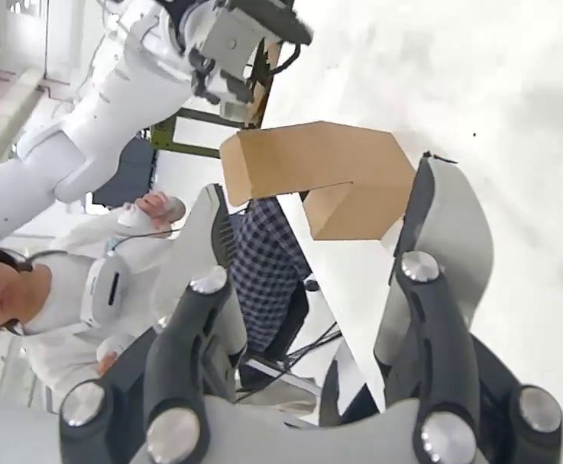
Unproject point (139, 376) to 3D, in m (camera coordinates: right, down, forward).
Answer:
(-0.029, 0.029, 0.081)

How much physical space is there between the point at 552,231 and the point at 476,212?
16.8 cm

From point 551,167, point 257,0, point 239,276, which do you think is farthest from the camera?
point 239,276

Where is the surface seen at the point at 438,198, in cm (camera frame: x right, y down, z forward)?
(4.1, -0.9, 9.2)

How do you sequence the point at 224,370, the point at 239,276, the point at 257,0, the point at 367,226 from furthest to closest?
the point at 239,276 → the point at 367,226 → the point at 257,0 → the point at 224,370

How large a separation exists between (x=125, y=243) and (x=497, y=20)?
2.917 feet

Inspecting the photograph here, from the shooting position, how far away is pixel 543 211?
0.213 meters

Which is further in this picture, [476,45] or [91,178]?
[91,178]

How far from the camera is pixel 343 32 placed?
0.433m

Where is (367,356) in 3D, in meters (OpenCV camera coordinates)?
(0.092, 0.133, 0.404)

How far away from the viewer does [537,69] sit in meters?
0.210

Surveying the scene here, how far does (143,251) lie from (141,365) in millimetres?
891

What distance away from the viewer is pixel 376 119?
1.225 ft

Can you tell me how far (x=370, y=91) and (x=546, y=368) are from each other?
0.305m

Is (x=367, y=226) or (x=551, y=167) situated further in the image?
(x=367, y=226)

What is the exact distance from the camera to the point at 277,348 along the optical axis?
914 mm

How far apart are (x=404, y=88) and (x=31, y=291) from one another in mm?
829

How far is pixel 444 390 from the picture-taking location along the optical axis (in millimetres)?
64

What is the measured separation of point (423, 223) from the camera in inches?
3.63

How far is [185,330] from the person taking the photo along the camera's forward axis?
8.1 cm

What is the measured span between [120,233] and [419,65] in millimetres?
844

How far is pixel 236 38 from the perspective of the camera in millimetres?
267

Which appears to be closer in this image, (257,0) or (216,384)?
(216,384)
